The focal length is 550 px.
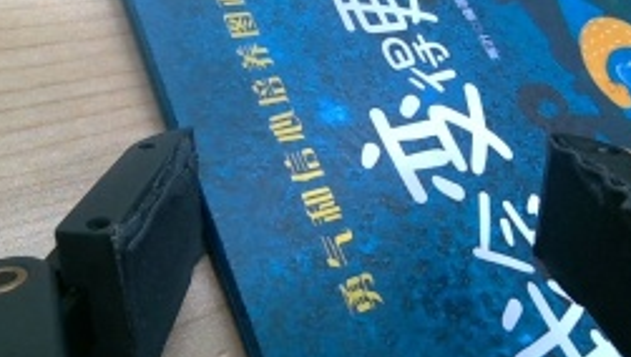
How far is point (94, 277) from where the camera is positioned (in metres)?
0.064

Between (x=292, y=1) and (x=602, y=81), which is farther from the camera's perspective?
(x=602, y=81)

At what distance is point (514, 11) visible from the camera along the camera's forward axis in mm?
162

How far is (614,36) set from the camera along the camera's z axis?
6.88 inches

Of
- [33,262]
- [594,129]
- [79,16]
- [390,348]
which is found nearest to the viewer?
[33,262]

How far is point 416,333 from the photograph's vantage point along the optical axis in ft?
0.295

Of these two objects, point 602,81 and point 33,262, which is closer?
point 33,262

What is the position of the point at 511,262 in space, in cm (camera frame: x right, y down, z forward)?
(3.6, 1.6, 10.2)

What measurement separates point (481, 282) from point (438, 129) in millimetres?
35

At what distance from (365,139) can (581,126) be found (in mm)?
71

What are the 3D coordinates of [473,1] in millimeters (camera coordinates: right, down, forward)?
(46, -52, 158)

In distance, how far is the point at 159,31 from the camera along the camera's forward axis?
0.340ft

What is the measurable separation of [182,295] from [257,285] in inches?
0.46

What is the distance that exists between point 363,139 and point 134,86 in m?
0.048

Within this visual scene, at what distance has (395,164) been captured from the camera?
0.105 metres

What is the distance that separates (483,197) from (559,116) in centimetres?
4.7

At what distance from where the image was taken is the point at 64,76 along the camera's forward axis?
0.374 ft

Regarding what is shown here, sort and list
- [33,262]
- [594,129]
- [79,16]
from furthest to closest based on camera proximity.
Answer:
[594,129], [79,16], [33,262]

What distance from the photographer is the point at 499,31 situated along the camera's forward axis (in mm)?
154

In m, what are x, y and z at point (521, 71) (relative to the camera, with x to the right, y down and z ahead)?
(0.056, -0.029, 0.146)

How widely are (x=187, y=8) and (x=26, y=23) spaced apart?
1.48 inches

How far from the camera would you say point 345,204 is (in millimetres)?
97

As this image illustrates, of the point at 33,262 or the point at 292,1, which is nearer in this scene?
the point at 33,262
